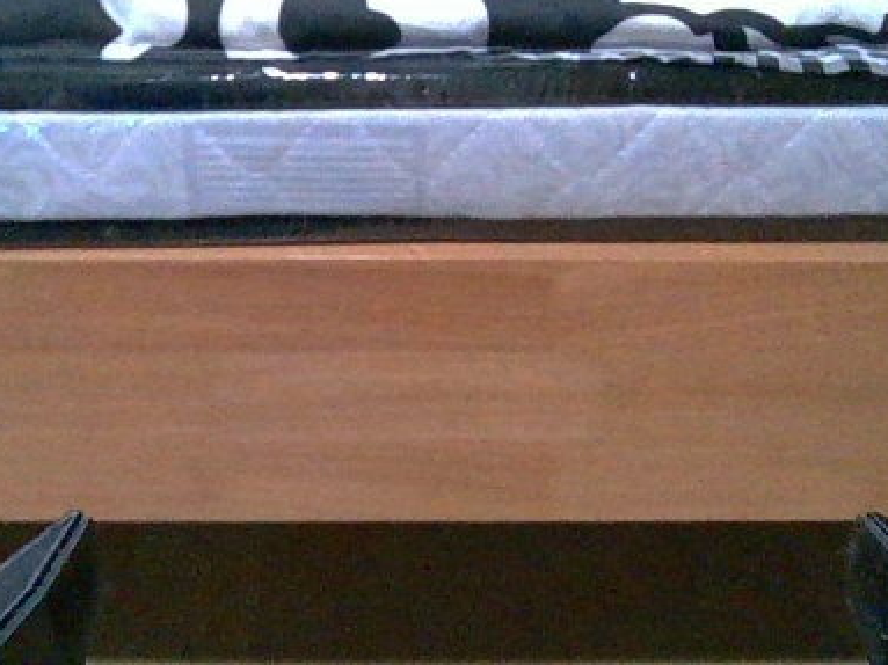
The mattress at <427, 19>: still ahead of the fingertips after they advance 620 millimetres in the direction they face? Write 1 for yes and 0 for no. 0
